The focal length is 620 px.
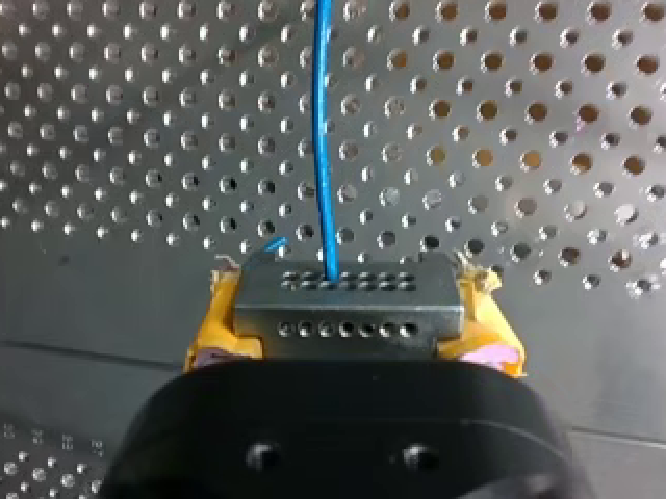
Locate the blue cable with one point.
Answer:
[323,134]

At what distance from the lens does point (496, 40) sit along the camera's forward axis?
0.849 ft

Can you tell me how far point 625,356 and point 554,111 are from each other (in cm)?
11.0

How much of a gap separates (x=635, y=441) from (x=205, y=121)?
0.808 feet

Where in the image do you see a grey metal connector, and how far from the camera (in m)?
(344,304), 0.116 m

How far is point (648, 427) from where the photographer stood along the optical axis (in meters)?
0.271

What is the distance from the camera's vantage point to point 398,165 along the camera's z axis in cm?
27.9

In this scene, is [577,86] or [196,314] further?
[196,314]

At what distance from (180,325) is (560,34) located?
0.226 metres

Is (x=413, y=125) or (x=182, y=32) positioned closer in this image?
(x=413, y=125)

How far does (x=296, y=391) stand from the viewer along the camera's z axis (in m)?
0.083

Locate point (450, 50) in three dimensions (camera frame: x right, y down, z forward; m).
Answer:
(0.050, -0.084, 0.265)

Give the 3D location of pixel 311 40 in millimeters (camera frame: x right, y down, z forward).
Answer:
(-10, -93, 279)

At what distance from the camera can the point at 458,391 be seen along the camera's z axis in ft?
0.271

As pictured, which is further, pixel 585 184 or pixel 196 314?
pixel 196 314

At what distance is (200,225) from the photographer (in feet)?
1.023

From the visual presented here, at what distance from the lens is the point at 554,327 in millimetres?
274

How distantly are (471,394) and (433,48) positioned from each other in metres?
0.213

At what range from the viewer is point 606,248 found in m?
0.262
